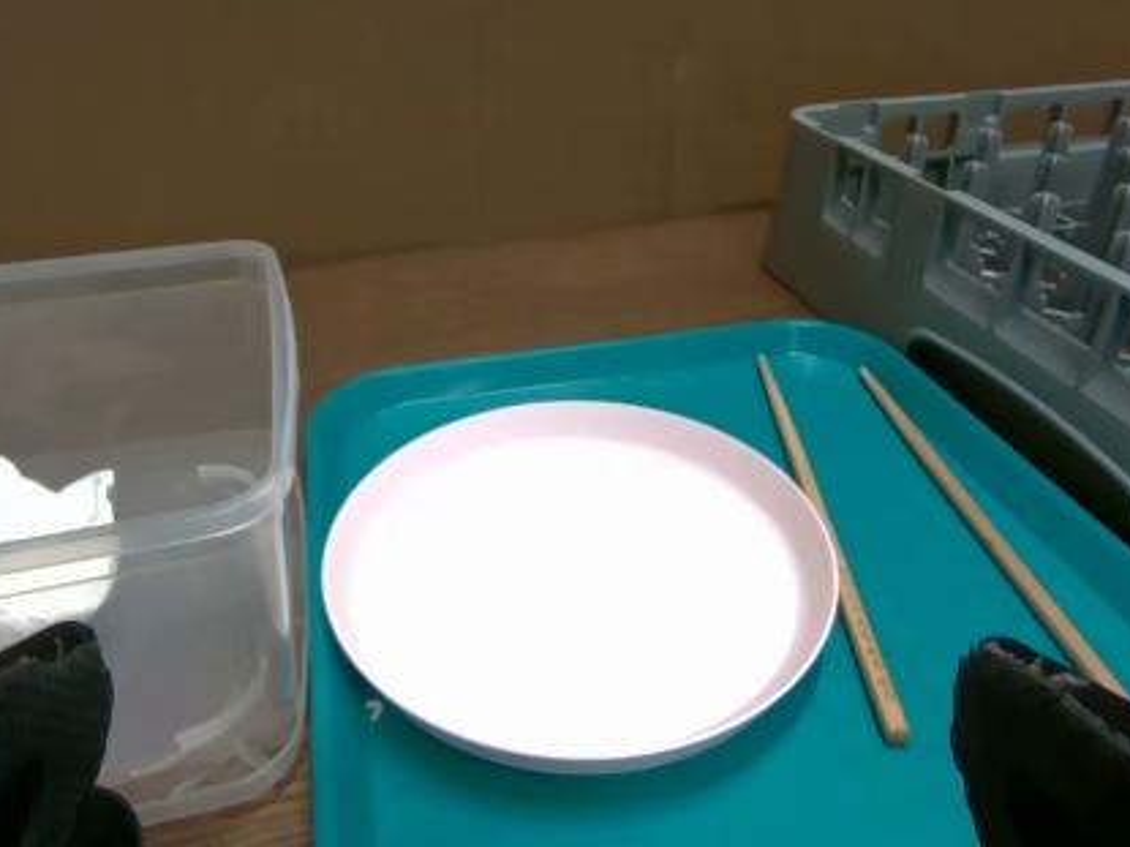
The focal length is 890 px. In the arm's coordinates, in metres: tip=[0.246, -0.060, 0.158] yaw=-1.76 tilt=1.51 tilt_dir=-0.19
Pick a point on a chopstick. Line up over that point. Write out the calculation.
Chopstick: at (889, 706)
Spot straight below the gripper: below the image
Error right in the image ≈ 0.115 m
Error up in the image ≈ 0.127 m
Image right, in the arm's axes = (cos(yaw), sin(yaw)) = (cos(-1.76), sin(-1.76)) = (-0.188, -0.982)
Image up, in the arm's axes = (-sin(yaw), cos(yaw)) = (0.982, -0.188)
Move = error right * image right + error up * image up = 0.115 * (-0.188, -0.982) + 0.127 * (0.982, -0.188) = (0.103, -0.137) m
Target = tip + move = (0.246, -0.060) + (0.103, -0.137) = (0.349, -0.197) m
Length of the move = sqrt(0.103^2 + (-0.137)^2) = 0.171 m
Lined up before the move (within 0.02 m)? 0.171 >= 0.02, so no
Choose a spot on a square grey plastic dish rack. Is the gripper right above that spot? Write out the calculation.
Square grey plastic dish rack: at (1123, 311)
Spot straight below the gripper: below the image
Error right in the image ≈ 0.231 m
Error up in the image ≈ 0.244 m
Image right, in the arm's axes = (cos(yaw), sin(yaw)) = (cos(-1.76), sin(-1.76)) = (-0.188, -0.982)
Image up, in the arm's axes = (-sin(yaw), cos(yaw)) = (0.982, -0.188)
Move = error right * image right + error up * image up = 0.231 * (-0.188, -0.982) + 0.244 * (0.982, -0.188) = (0.196, -0.273) m
Target = tip + move = (0.246, -0.060) + (0.196, -0.273) = (0.442, -0.333) m
Length of the move = sqrt(0.196^2 + (-0.273)^2) = 0.336 m
Lined up (within 0.02 m)? 0.336 >= 0.02, so no
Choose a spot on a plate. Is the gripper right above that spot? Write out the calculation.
Plate: at (578, 559)
Spot straight below the gripper: below the image
Error right in the image ≈ 0.017 m
Error up in the image ≈ 0.196 m
Image right, in the arm's axes = (cos(yaw), sin(yaw)) = (cos(-1.76), sin(-1.76)) = (-0.188, -0.982)
Image up, in the arm's axes = (-sin(yaw), cos(yaw)) = (0.982, -0.188)
Move = error right * image right + error up * image up = 0.017 * (-0.188, -0.982) + 0.196 * (0.982, -0.188) = (0.189, -0.054) m
Target = tip + move = (0.246, -0.060) + (0.189, -0.054) = (0.435, -0.114) m
Length of the move = sqrt(0.189^2 + (-0.054)^2) = 0.197 m
Lined up (within 0.02 m)? 0.197 >= 0.02, so no
